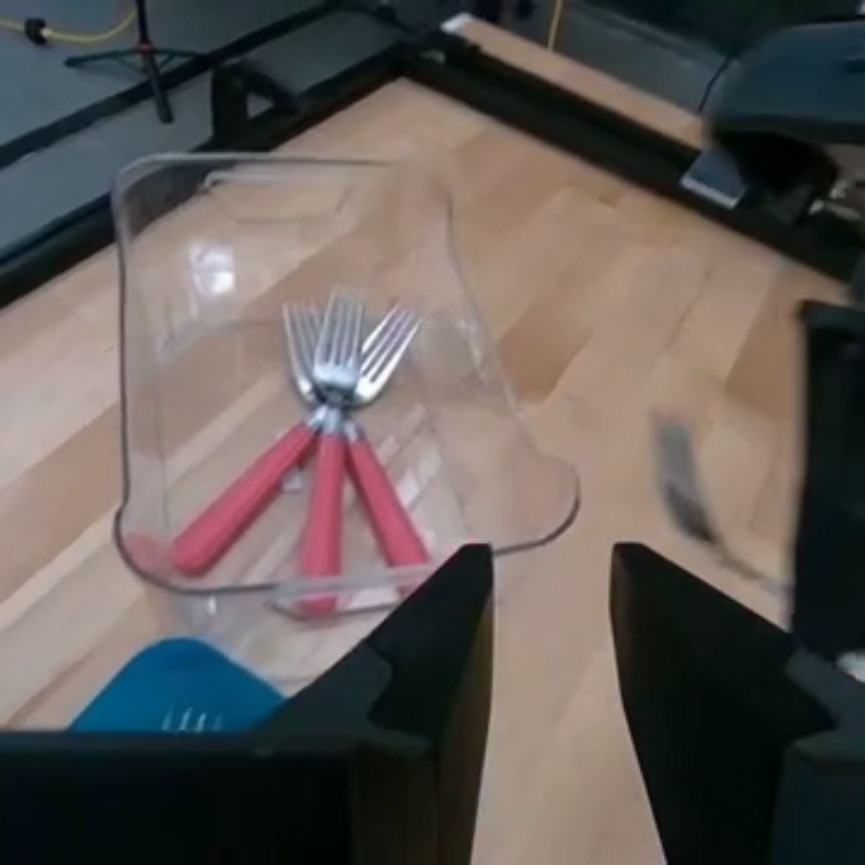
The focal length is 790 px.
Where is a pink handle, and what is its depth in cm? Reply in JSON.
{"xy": [213, 530], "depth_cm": 37.1}
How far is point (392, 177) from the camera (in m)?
0.440
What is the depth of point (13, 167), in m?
1.865
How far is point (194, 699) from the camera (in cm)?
28.5
